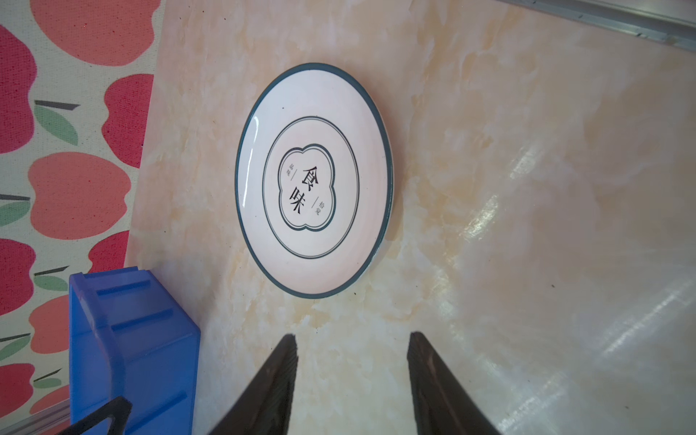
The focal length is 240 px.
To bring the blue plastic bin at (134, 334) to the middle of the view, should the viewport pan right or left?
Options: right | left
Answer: left
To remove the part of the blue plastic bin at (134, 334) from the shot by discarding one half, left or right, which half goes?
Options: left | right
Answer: left
